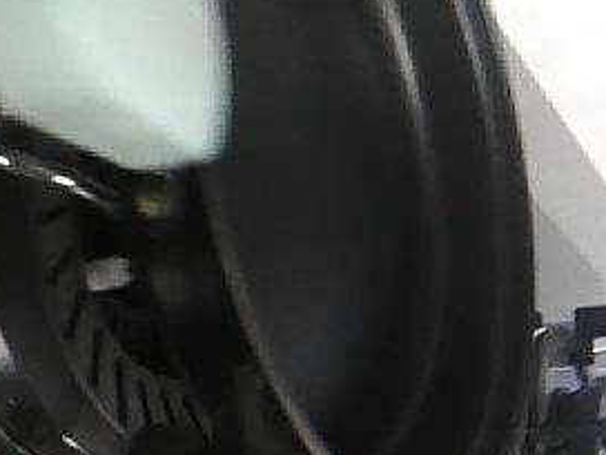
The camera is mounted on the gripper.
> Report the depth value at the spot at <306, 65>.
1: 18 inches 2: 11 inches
2: 11 inches
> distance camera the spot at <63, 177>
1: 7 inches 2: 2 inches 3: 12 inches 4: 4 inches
1: 7 inches
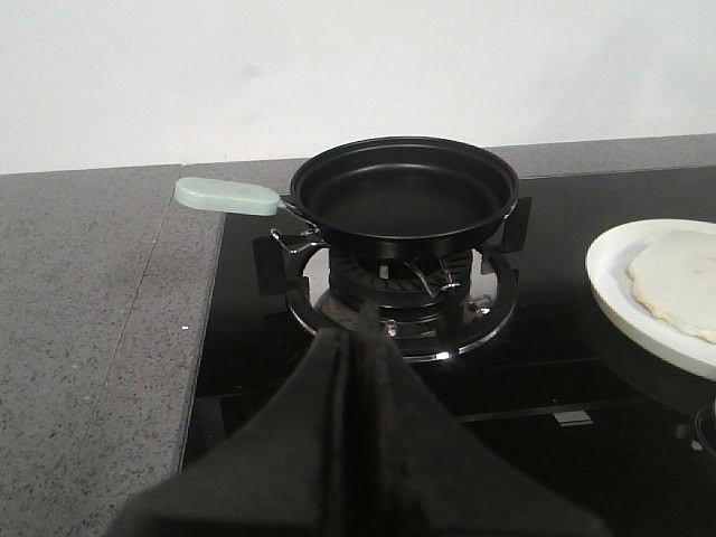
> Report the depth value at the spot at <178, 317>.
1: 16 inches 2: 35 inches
1: 16 inches
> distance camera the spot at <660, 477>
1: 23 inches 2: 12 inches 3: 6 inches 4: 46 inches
2: 12 inches
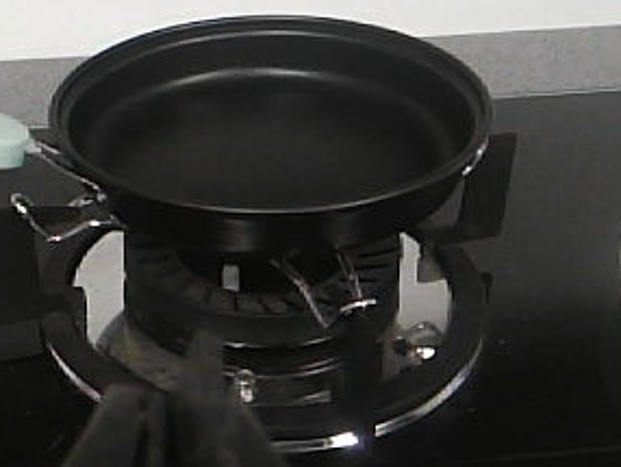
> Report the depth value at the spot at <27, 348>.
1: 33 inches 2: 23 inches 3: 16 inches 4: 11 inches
3: 16 inches
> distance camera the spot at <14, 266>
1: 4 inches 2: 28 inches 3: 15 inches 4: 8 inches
3: 15 inches
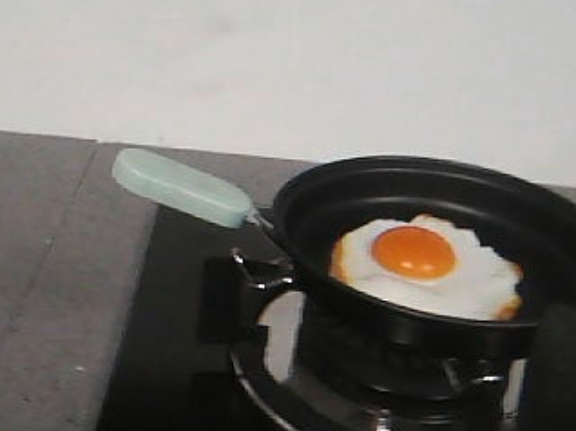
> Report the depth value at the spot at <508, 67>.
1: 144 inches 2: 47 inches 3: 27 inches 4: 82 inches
3: 27 inches
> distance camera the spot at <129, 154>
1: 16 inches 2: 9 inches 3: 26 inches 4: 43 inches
1: 16 inches
